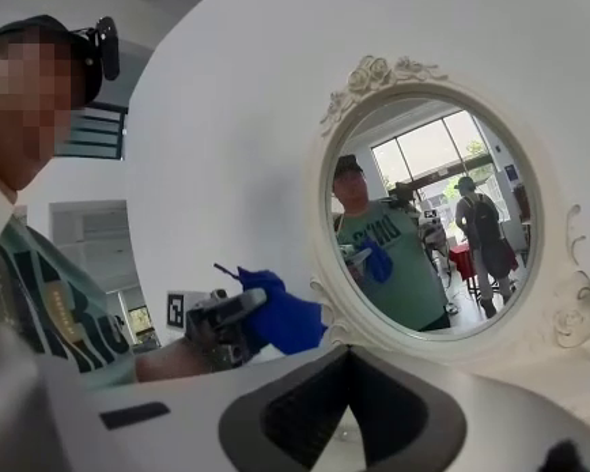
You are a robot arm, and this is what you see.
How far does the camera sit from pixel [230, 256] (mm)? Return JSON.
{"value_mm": 653}
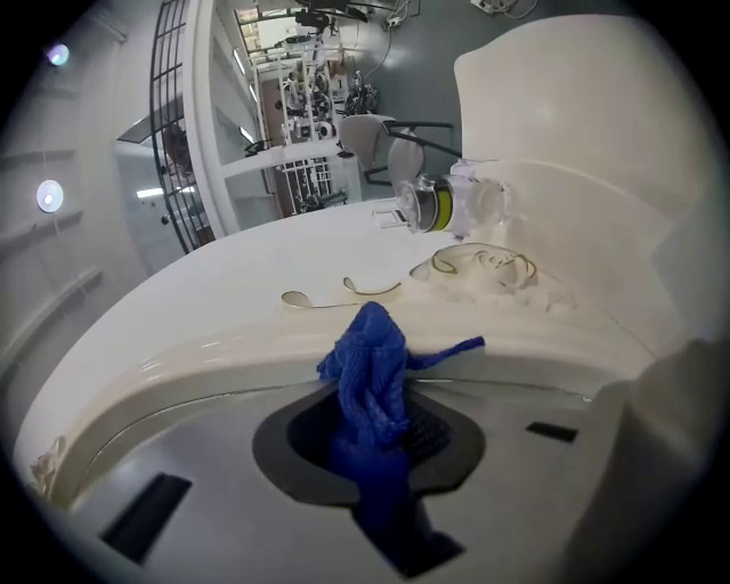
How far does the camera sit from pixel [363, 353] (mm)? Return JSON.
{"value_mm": 88}
